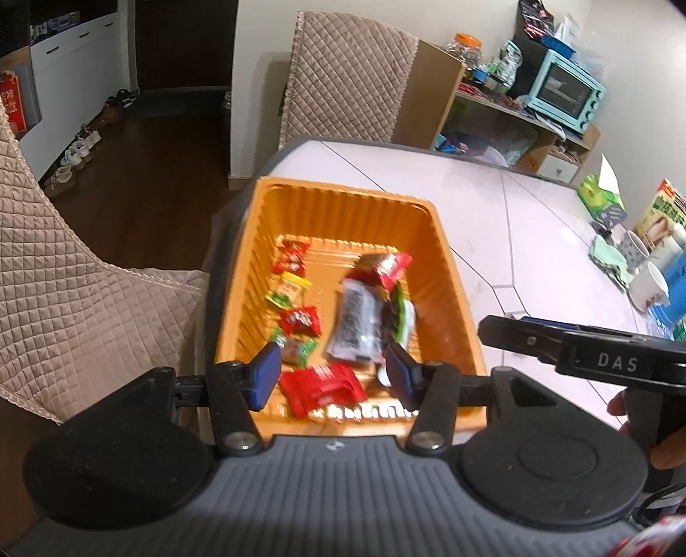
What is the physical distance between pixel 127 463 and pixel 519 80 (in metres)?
1.54

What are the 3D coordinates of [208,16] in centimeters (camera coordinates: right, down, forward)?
(-101.3, -203.9, 179.8)

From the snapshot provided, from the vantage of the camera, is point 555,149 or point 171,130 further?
point 171,130

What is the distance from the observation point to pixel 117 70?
1.82 m

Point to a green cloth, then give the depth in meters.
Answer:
(609, 259), 0.499 meters

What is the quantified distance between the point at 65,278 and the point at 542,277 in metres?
0.96

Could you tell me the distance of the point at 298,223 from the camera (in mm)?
375

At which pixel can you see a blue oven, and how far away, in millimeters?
(566, 94), 989 millimeters

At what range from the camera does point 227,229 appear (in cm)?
37.9

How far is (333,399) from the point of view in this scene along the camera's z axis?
10.08 inches

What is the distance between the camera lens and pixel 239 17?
0.90 m

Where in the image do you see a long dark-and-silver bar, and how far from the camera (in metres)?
(355, 321), 0.299 metres

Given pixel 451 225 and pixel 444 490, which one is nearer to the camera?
pixel 444 490

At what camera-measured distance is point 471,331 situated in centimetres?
26.5

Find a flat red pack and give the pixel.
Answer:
[322,386]

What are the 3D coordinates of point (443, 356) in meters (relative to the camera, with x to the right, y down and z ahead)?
(0.103, 0.081, 0.284)

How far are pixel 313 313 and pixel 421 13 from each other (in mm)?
1320

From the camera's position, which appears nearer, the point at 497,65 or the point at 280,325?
the point at 280,325

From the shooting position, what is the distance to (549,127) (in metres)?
1.01

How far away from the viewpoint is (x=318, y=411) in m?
0.25

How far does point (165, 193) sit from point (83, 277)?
0.99 m

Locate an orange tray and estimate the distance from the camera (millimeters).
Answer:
[446,266], 315 millimeters
